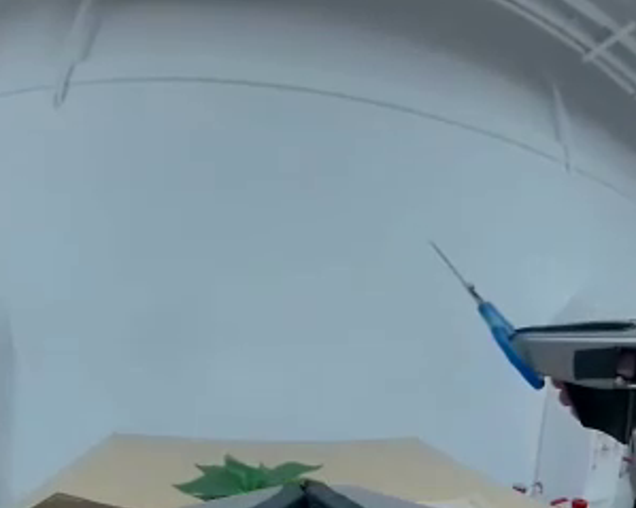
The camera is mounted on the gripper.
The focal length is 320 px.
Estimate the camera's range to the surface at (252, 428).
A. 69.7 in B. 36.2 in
B
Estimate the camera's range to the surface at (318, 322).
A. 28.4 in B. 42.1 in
B
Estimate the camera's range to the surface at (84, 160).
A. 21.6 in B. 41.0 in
B
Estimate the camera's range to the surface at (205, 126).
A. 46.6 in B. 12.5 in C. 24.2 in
A
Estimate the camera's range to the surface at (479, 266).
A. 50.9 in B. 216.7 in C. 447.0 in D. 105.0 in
A
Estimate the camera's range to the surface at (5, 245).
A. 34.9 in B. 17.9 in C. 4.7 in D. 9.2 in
A
